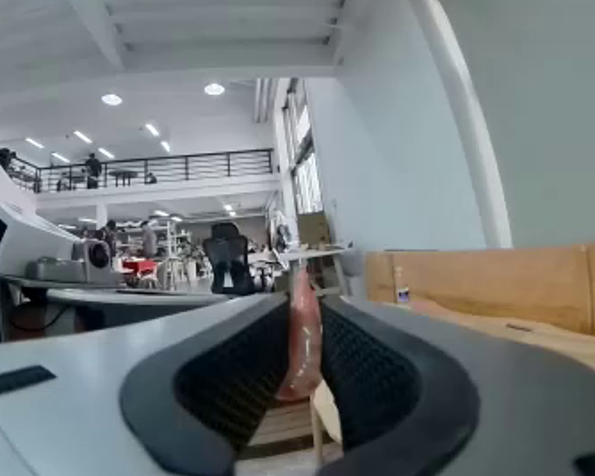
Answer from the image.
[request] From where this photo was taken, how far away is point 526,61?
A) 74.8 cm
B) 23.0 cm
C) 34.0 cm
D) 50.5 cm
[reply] A
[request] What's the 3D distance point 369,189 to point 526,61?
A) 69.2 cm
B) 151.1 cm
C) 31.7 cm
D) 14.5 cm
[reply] B
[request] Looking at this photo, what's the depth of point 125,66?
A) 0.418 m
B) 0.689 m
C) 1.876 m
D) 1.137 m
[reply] C
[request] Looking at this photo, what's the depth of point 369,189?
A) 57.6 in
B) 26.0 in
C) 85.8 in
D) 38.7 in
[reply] C
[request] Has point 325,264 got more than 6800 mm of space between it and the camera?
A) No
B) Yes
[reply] A
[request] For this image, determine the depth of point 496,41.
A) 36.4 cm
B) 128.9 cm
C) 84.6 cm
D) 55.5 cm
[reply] C
